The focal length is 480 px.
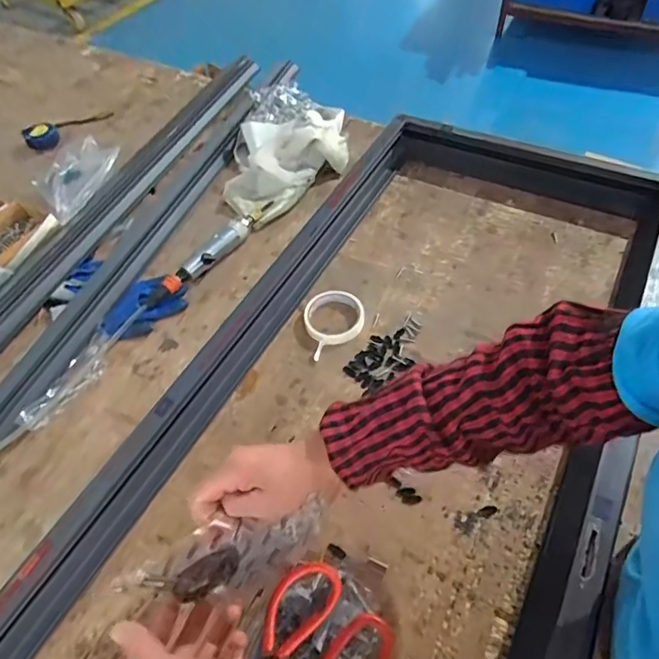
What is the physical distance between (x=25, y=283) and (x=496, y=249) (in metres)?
0.811

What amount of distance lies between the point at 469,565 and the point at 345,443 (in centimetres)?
24.3

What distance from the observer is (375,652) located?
19.18 inches

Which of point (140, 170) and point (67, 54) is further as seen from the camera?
point (67, 54)

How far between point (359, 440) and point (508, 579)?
0.265m

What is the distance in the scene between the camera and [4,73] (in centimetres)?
127.5

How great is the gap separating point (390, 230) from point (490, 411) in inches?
20.76

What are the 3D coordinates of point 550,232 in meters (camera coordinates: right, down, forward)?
(0.385, -0.169, 0.828)

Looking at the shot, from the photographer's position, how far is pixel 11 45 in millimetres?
1378

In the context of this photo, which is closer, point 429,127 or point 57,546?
point 57,546

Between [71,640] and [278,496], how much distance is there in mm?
319

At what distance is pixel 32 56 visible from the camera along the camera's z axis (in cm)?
130.0

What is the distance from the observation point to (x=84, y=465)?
634 millimetres

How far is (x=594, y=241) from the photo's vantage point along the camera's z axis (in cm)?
81.4

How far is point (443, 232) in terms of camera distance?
850 mm

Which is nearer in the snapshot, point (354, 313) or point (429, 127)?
point (354, 313)

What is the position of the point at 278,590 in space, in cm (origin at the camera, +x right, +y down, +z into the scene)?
(-5.2, 26.8, 48.9)

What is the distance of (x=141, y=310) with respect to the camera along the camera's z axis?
2.454ft

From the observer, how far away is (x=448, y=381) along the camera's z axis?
418mm

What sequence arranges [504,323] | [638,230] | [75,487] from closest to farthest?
1. [75,487]
2. [504,323]
3. [638,230]

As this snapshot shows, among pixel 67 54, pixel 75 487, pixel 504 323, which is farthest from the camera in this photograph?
pixel 67 54

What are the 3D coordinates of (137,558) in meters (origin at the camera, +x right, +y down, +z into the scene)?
(-0.226, 0.270, 0.560)

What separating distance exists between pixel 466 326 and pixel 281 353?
11.17 inches
